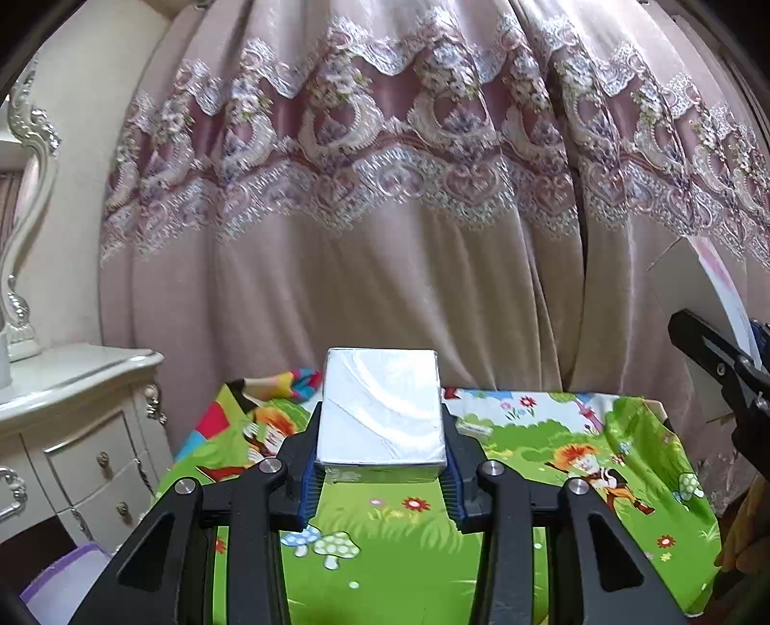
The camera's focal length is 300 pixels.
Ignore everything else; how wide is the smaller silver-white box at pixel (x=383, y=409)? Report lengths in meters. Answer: Close to 0.039 meters.
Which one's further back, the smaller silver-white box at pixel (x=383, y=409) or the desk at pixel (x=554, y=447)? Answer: The desk is the farther one.
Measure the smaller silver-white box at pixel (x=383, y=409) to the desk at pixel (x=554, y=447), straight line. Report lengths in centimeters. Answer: Around 58.5 centimeters.
